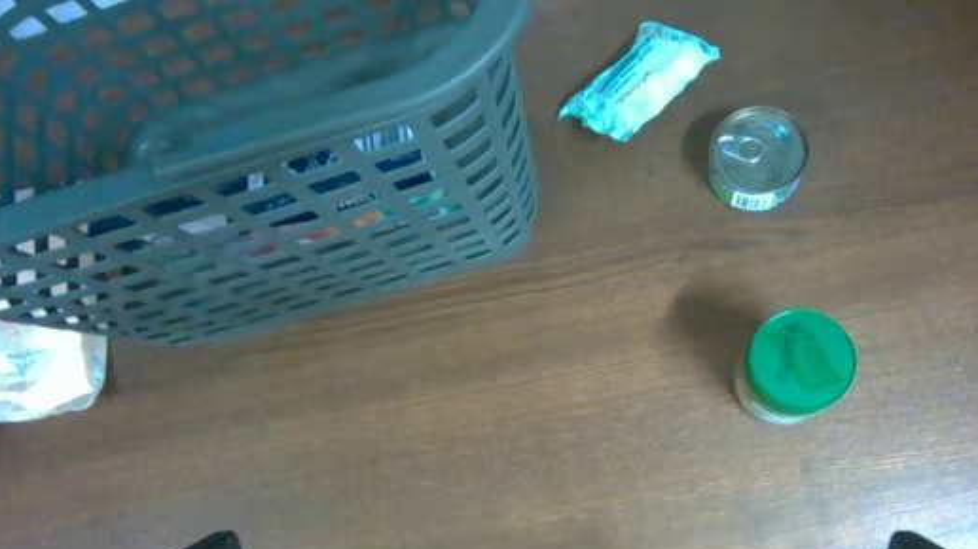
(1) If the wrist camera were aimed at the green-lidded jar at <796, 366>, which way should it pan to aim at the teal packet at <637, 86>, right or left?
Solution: left
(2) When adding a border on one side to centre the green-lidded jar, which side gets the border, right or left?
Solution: right
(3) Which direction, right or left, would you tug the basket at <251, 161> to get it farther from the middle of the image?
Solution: left
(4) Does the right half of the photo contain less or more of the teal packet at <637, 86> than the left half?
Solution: more
